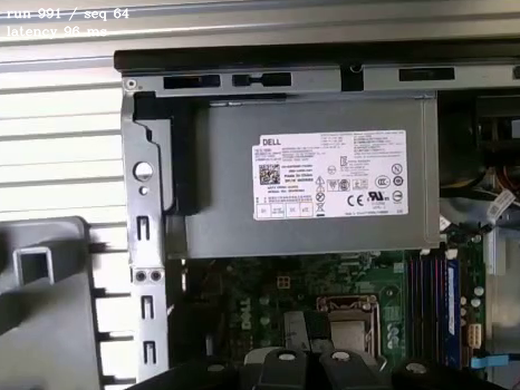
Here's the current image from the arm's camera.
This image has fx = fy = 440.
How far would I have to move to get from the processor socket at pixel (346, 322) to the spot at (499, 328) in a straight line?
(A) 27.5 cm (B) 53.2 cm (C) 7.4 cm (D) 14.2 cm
D

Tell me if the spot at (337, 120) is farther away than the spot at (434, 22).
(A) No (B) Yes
A

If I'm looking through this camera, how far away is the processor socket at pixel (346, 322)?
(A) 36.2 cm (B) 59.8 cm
A

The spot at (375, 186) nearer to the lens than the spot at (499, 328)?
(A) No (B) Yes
B

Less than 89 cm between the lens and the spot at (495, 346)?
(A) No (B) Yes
B

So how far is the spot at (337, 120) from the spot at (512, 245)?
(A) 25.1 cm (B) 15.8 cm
A

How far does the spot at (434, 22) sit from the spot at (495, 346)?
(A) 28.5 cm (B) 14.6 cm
A

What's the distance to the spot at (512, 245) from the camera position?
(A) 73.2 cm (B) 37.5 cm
B

